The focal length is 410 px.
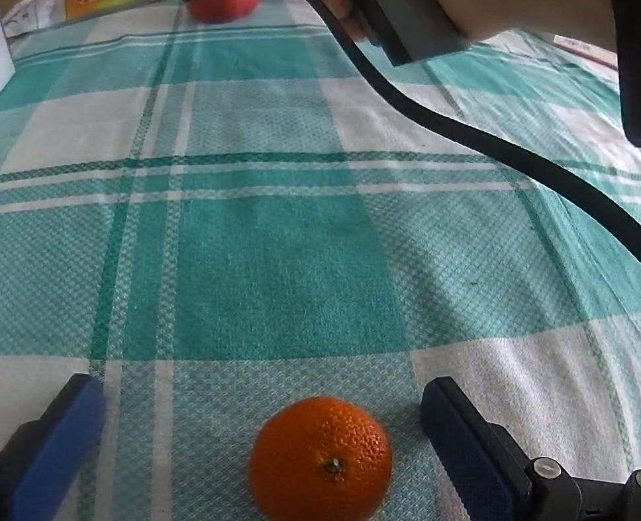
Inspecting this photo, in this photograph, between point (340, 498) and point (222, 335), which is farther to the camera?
point (222, 335)

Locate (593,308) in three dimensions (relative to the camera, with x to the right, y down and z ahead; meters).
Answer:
(0.117, 0.019, 0.145)

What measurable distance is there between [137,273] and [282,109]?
120mm

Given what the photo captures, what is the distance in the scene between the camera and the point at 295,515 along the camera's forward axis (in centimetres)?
7.7

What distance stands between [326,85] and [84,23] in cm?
26.3

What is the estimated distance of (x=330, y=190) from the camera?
6.63 inches

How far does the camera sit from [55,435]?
7.1 cm

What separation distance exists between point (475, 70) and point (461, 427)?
0.906 feet

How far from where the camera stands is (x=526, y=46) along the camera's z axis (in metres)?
0.350

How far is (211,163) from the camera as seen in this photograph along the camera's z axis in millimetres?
172

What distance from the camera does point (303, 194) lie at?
0.544ft

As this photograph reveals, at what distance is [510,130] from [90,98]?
255mm

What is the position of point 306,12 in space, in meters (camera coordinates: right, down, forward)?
(-0.005, -0.218, 0.314)

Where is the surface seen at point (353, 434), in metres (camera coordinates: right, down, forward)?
(0.008, 0.038, 0.084)

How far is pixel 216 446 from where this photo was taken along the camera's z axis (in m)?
0.101

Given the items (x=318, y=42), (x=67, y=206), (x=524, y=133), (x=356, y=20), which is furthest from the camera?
(x=318, y=42)

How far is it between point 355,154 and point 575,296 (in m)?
0.117

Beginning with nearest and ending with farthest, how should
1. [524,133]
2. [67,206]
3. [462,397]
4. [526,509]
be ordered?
[526,509]
[462,397]
[67,206]
[524,133]

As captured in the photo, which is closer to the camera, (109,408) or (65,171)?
(109,408)

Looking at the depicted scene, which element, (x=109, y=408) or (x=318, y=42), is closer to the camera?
(x=109, y=408)

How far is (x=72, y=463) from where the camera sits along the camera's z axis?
0.076 metres

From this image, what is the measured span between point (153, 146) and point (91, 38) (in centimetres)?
19.8

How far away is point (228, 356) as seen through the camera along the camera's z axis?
0.387ft
